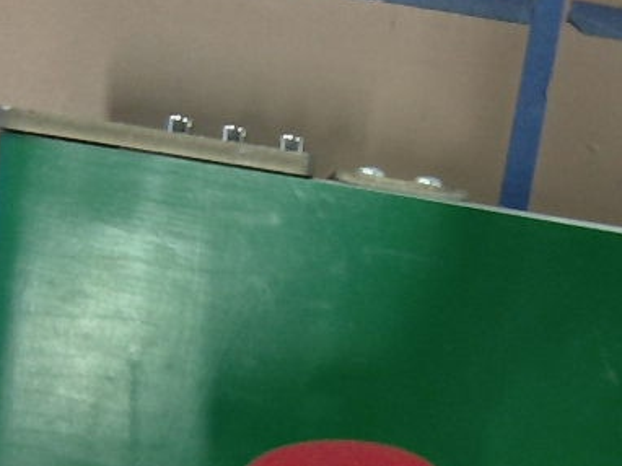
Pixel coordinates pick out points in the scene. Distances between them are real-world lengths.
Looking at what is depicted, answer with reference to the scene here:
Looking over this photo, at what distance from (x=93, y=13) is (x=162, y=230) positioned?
0.104m

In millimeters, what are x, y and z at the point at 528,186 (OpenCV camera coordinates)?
(73, -15, 258)

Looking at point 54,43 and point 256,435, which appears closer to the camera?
point 256,435

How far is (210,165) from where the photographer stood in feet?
0.607

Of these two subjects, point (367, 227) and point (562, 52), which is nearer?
point (367, 227)

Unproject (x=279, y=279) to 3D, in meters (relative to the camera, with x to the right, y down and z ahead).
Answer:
(-0.008, 0.012, 0.187)

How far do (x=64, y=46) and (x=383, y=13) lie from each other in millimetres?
106

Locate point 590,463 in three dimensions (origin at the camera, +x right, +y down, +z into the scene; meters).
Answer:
(0.072, 0.059, 0.191)

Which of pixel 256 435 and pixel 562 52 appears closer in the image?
pixel 256 435

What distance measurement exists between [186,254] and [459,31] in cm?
12.8

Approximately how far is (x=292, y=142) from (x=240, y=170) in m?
0.071

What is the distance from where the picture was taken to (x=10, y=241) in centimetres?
18.4

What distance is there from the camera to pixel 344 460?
153mm

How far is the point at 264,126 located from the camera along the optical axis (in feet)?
0.836

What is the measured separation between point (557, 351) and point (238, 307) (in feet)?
0.268

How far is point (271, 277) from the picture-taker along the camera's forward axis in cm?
18.7

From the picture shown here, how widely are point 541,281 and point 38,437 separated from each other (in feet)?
0.435

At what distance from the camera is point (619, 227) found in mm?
259

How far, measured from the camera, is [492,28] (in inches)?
10.09

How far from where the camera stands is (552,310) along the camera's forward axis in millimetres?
191

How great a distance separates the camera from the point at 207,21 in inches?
9.98
